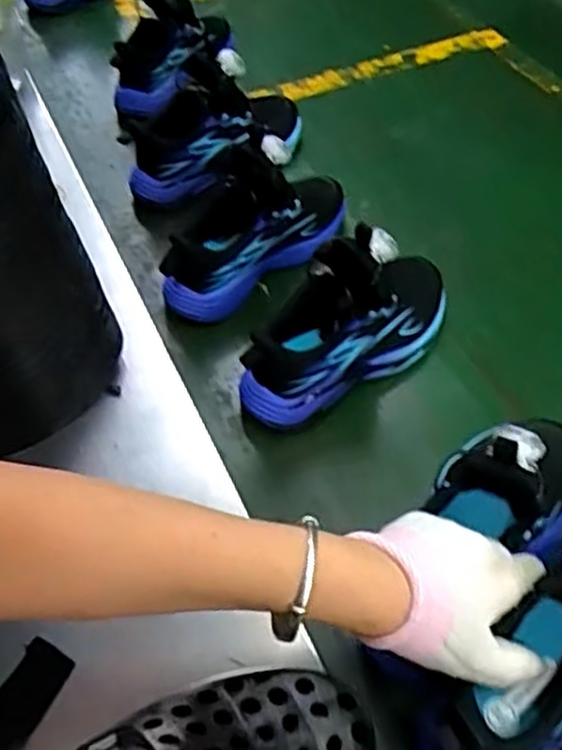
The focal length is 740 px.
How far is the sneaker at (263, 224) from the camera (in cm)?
68.0
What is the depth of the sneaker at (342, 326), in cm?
60.8
